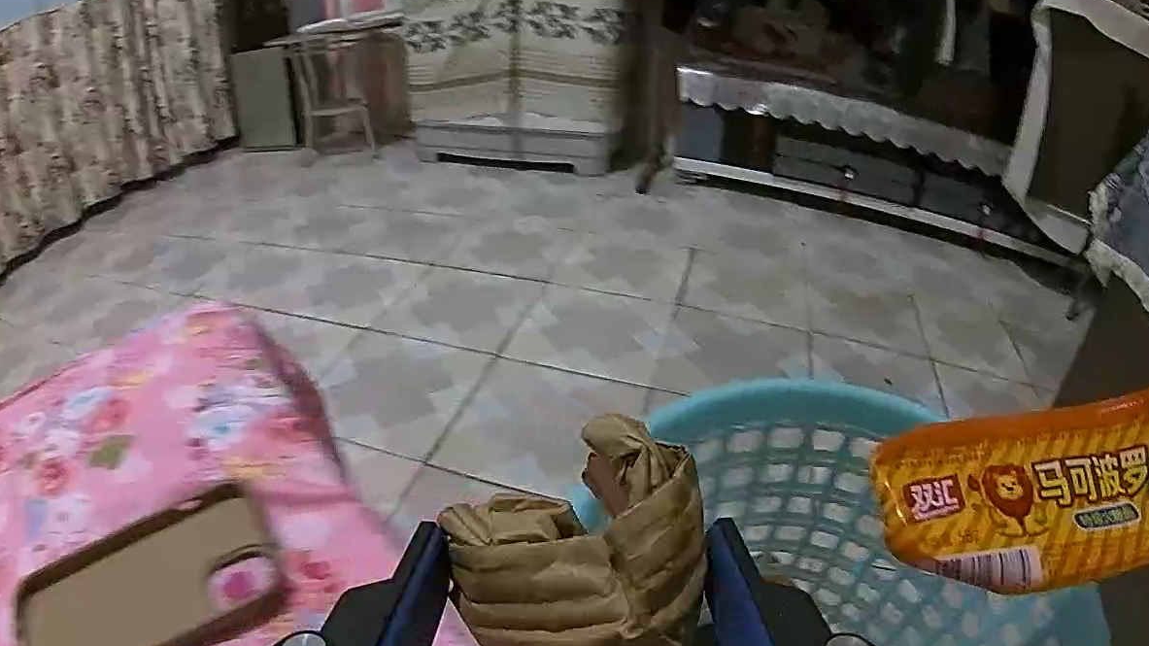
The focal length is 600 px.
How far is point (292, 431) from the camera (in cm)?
28.8
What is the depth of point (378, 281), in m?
1.37
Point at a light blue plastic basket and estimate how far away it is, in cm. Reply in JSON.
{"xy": [807, 450], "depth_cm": 29.8}
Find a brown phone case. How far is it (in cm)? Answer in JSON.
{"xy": [152, 595], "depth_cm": 19.9}
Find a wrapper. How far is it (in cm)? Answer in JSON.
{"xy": [1040, 513], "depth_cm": 13.5}
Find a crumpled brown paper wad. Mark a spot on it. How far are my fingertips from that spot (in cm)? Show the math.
Where the fingertips would meet: at (572, 543), depth ≈ 13.1 cm
Crumpled brown paper wad: at (589, 605), depth ≈ 10.2 cm
Ahead = object depth - fingertip depth = 10.2 - 13.1 = -2.9 cm
Right of the fingertips ≈ 0.3 cm
Down from the fingertips ≈ 0.4 cm
Total distance = √(ahead² + right² + down²) = √((-2.9)² + 0.3² + 0.4²) = 2.9 cm
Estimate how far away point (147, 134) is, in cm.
197.7
